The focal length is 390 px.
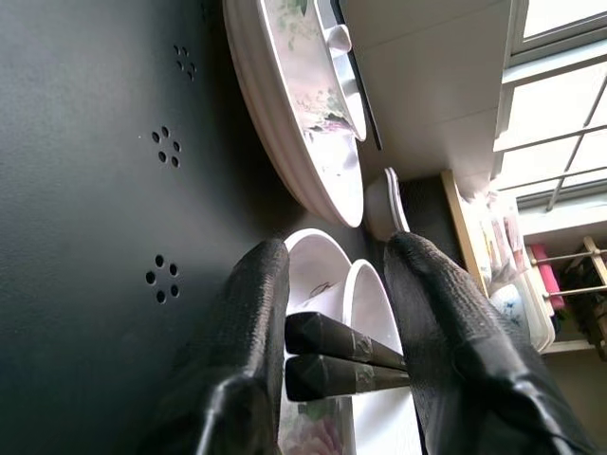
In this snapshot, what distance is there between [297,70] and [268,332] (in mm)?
198

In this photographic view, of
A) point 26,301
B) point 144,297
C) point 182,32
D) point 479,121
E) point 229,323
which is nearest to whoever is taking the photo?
point 229,323

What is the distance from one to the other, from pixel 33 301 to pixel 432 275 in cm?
9.1

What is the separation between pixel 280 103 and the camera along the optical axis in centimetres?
19.4

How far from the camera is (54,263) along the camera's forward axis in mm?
98

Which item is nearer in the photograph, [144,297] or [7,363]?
[7,363]

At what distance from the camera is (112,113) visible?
5.15 inches

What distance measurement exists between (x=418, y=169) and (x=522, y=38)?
11.62 inches

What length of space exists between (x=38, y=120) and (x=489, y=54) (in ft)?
2.029

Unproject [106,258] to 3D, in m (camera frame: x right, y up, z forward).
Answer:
(-0.059, -0.010, 0.114)

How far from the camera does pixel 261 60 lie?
192 mm

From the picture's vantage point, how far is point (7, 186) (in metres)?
0.091

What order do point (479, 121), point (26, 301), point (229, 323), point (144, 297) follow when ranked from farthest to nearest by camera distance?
point (479, 121) → point (144, 297) → point (26, 301) → point (229, 323)

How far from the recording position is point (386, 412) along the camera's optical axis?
0.235 metres

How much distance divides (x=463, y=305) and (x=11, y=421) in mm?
96

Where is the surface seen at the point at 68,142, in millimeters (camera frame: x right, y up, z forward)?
(-69, 24, 111)

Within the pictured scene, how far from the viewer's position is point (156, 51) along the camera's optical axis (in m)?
0.164

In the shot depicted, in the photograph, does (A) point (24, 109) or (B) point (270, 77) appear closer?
(A) point (24, 109)

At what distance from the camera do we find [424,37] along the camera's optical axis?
519mm

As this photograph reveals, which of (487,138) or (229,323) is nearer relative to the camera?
(229,323)

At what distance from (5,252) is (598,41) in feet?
2.979

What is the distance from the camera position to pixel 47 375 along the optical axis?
0.091m

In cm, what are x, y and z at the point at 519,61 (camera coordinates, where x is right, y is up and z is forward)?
(39.8, 30.1, 69.5)
